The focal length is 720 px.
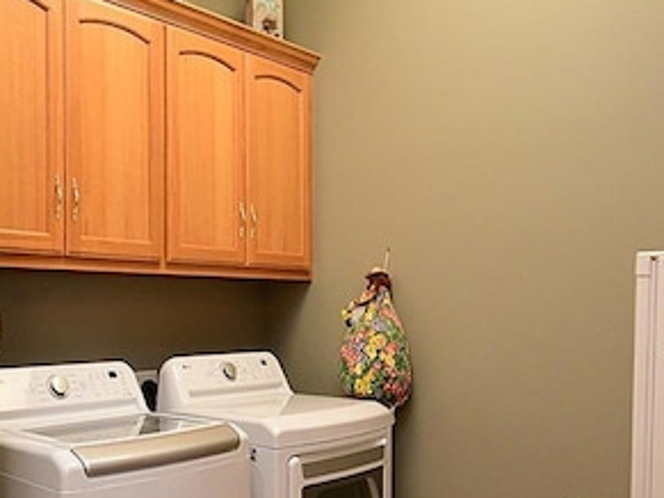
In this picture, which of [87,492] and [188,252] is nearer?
[87,492]

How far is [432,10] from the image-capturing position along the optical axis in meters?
2.78

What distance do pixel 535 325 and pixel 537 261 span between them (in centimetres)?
21

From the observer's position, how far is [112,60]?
2322 millimetres

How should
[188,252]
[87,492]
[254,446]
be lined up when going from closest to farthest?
[87,492] < [254,446] < [188,252]

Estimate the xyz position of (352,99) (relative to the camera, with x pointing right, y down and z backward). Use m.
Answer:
(0.06, -0.59, -2.99)

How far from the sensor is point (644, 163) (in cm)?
234

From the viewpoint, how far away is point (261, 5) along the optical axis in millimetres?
3025

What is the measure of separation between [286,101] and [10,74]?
1209 millimetres

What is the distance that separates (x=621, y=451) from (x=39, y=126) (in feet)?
6.65

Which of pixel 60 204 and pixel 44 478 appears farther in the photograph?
pixel 60 204

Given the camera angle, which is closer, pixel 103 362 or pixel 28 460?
pixel 28 460

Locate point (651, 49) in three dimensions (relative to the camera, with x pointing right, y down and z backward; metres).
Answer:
(0.93, -0.58, -2.35)

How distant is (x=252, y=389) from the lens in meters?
2.73

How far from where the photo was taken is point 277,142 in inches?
115

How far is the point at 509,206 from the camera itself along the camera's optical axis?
2.57m

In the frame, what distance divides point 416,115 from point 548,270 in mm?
765

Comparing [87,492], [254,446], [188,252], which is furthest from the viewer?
[188,252]

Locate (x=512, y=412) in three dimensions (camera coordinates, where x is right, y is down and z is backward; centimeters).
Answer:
(60, 56, -251)

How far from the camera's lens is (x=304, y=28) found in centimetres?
316

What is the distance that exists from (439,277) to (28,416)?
1.52 metres

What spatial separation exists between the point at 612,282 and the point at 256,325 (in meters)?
1.51

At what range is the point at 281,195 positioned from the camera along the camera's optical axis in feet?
9.61
